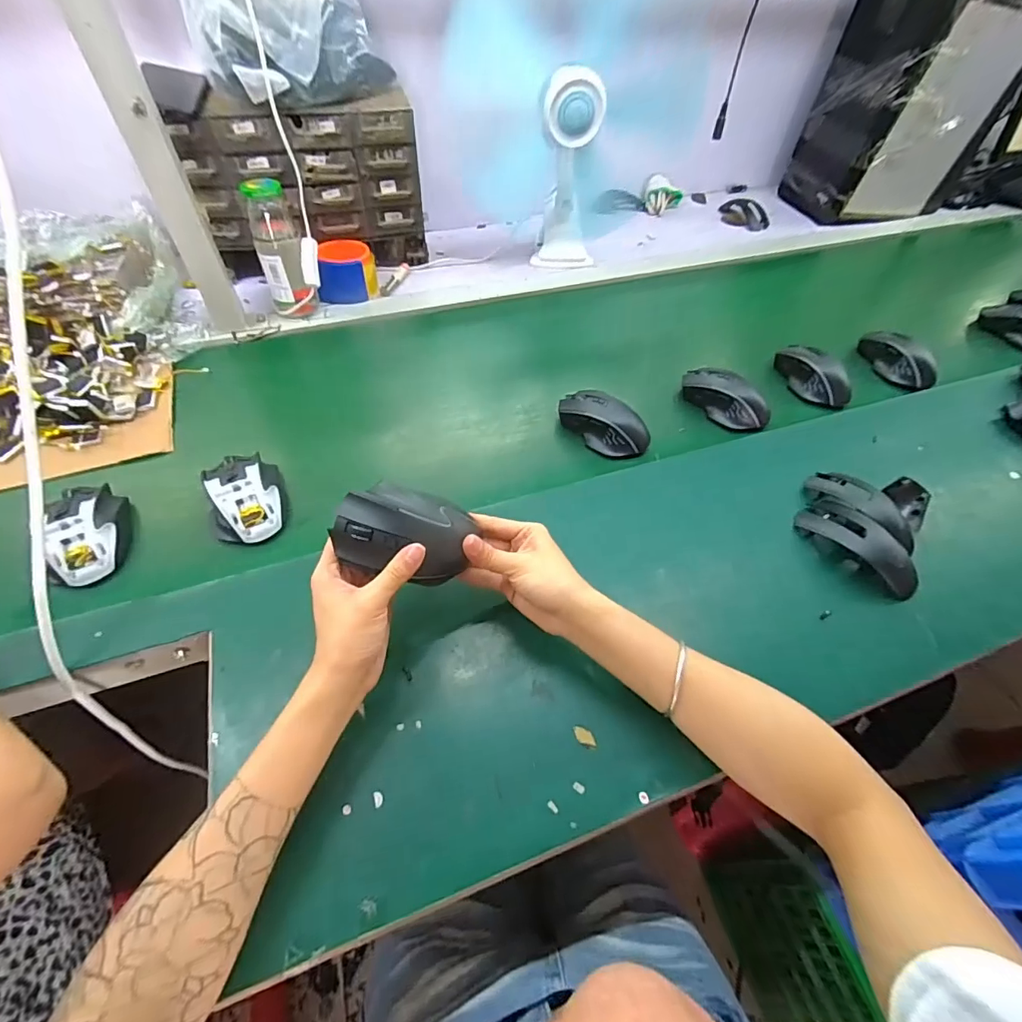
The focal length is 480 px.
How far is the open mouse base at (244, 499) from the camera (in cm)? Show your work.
Endpoints: (234, 456), (261, 544)
Physical size ≈ 9.5 cm
Size in pixels = √((261 - 234)² + (544 - 456)²) = 92 px
Distance from the camera = focal length · physical size / size in pixels = 480 · 9.5 / 92 = 49.6 cm
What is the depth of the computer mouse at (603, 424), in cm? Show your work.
Endpoints: (569, 394), (642, 455)
Physical size ≈ 11.6 cm
Size in pixels = √((642 - 569)² + (455 - 394)²) = 95 px
Distance from the camera = focal length · physical size / size in pixels = 480 · 11.6 / 95 = 58.6 cm
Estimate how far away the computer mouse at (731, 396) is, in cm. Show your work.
Endpoints: (689, 370), (764, 428)
Physical size ≈ 12.5 cm
Size in pixels = √((764 - 689)² + (428 - 370)²) = 95 px
Distance from the camera = focal length · physical size / size in pixels = 480 · 12.5 / 95 = 63.2 cm
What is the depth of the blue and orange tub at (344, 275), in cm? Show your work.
Endpoints: (348, 239), (348, 304)
Physical size ≈ 10.3 cm
Size in pixels = 304 - 239 = 65 px
Distance from the camera = focal length · physical size / size in pixels = 480 · 10.3 / 65 = 76.1 cm
